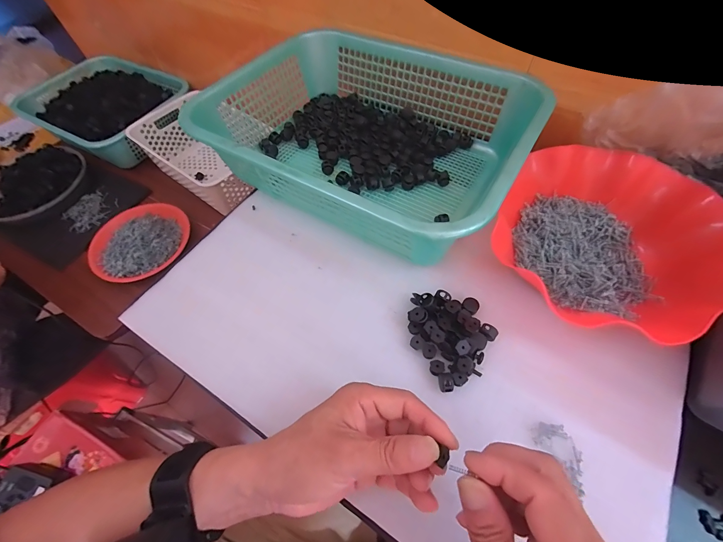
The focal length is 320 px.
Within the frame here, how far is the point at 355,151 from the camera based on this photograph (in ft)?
1.515

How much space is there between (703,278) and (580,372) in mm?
152

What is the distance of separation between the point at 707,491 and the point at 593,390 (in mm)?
104

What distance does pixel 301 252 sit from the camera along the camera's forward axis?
16.11 inches

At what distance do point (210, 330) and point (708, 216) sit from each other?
0.548 meters

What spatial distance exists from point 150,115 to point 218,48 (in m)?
0.446

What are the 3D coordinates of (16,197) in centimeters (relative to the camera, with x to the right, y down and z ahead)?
(-77.0, -16.4, 72.0)

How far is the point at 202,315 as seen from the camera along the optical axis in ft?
1.288

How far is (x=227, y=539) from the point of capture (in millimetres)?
342

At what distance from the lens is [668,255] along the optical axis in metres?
0.341

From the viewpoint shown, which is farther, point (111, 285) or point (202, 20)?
point (202, 20)

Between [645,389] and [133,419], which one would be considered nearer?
[645,389]

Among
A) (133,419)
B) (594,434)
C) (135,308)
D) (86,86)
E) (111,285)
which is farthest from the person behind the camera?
(86,86)

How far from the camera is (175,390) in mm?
1013

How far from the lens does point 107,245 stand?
26.27 inches

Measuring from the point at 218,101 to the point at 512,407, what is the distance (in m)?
0.497

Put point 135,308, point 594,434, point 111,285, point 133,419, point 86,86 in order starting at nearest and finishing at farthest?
point 594,434
point 135,308
point 111,285
point 133,419
point 86,86

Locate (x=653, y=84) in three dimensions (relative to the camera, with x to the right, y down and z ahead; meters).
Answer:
(0.282, -0.181, 0.312)

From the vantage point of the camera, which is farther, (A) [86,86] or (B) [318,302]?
(A) [86,86]

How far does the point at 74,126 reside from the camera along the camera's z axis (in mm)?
849

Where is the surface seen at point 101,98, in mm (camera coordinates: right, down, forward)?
(-704, -466, 872)

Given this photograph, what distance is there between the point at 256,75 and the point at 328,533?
59.1 centimetres

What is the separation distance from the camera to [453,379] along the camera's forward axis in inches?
11.82
